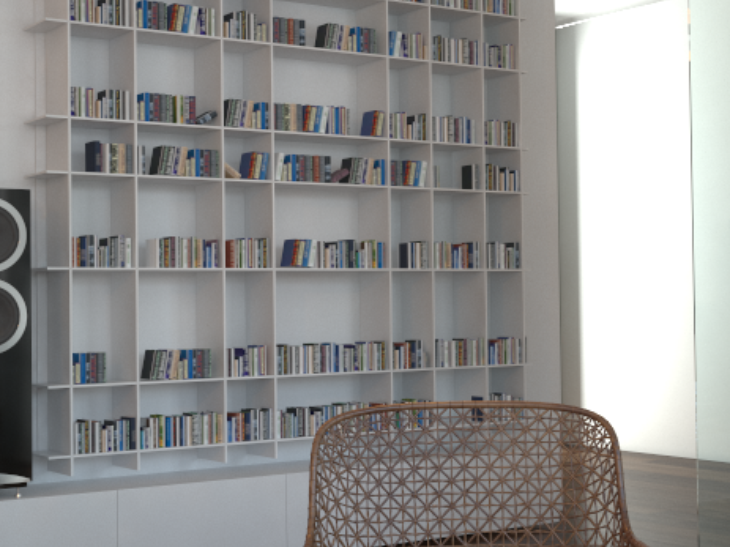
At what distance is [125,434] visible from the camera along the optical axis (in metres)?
4.92

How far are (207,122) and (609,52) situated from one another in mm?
4202

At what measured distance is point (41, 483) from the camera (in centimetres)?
497

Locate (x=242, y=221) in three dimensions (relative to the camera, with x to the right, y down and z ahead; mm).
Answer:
(-470, -200, 5414)

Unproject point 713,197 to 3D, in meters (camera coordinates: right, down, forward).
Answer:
(0.90, -0.20, 3.57)

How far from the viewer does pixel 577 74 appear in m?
9.01

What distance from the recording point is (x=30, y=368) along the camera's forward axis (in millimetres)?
4631

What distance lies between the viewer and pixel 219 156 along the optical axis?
514 cm

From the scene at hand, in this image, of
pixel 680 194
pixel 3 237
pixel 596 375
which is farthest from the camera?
pixel 596 375

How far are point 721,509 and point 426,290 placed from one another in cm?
226

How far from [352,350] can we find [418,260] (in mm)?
476

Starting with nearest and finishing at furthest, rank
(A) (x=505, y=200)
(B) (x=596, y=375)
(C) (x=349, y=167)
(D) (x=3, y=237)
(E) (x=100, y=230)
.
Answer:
1. (D) (x=3, y=237)
2. (E) (x=100, y=230)
3. (C) (x=349, y=167)
4. (A) (x=505, y=200)
5. (B) (x=596, y=375)

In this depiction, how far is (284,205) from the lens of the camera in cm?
551

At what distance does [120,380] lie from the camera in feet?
16.5

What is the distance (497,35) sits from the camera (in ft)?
19.7

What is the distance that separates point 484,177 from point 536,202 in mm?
520

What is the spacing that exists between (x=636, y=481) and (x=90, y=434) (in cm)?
332

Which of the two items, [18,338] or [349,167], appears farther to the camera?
[349,167]

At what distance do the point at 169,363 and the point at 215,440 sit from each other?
335 millimetres

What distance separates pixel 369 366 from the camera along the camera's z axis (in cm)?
545

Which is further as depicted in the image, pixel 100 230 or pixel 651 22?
pixel 651 22

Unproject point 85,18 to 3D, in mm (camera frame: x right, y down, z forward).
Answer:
(-959, -881, 4889)

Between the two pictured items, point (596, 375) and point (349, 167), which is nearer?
point (349, 167)
